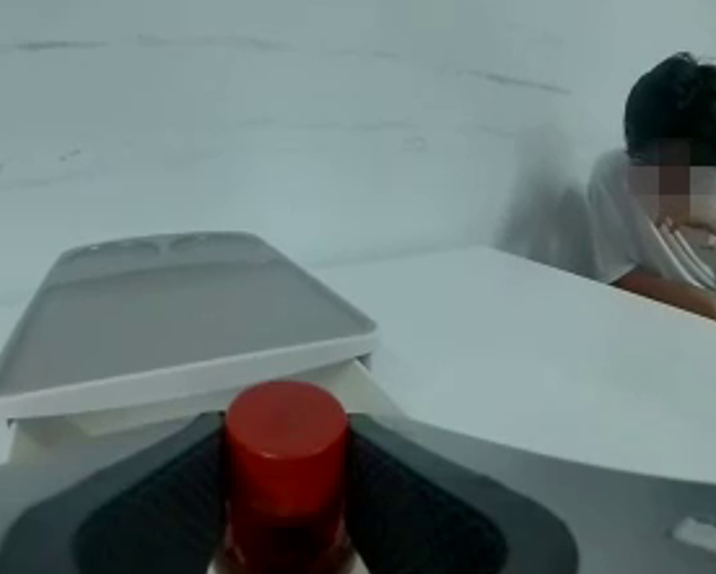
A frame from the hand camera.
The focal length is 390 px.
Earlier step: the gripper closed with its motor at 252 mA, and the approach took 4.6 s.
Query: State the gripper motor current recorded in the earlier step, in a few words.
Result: It was 252 mA.
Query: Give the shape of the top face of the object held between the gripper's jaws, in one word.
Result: Round
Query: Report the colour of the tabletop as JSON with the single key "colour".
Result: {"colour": "white"}
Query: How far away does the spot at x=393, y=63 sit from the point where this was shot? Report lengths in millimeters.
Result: 530 millimeters
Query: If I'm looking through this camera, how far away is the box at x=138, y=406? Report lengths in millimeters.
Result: 154 millimeters
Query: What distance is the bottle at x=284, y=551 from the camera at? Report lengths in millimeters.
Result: 94 millimeters
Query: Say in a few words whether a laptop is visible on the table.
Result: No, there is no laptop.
